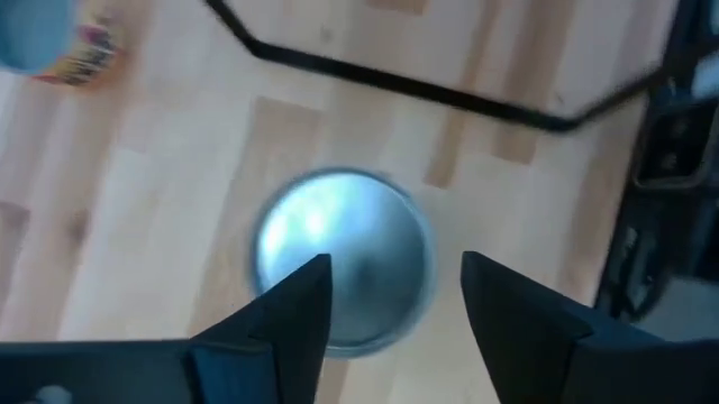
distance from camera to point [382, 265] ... 0.128 meters.
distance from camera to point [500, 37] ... 0.220 meters.
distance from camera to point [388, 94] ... 0.226 meters.
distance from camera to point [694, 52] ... 0.205 meters.
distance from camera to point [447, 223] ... 0.220 meters.
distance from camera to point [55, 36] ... 0.220 meters.
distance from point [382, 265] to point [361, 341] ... 0.027 meters.
